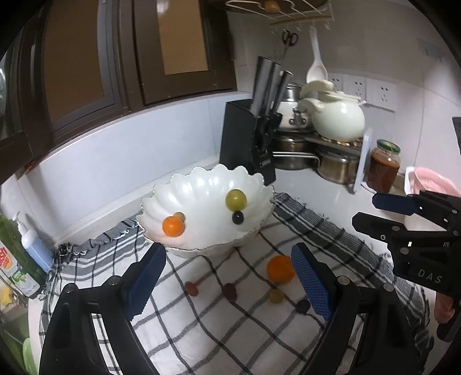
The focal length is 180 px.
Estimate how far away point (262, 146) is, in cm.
40.6
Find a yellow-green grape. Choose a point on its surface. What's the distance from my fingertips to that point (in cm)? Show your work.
Where the fingertips would meet: at (228, 242), depth ~ 13.1 cm
Yellow-green grape: at (236, 198), depth ~ 37.4 cm
Forward = object depth - fingertip depth = 37.4 - 13.1 = 24.3 cm
Right of the fingertips ~ 1.6 cm
Down from the fingertips ~ -3.0 cm
Straight-line distance = sqrt(forward**2 + right**2 + down**2) = sqrt(24.3**2 + 1.6**2 + (-3.0)**2) = 24.5 cm
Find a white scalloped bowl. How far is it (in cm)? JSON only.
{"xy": [197, 194], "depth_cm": 44.9}
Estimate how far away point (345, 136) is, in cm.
35.3
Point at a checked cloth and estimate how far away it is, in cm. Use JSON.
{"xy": [204, 333], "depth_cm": 18.7}
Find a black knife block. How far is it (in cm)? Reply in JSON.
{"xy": [247, 134], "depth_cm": 38.5}
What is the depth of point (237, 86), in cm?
57.6
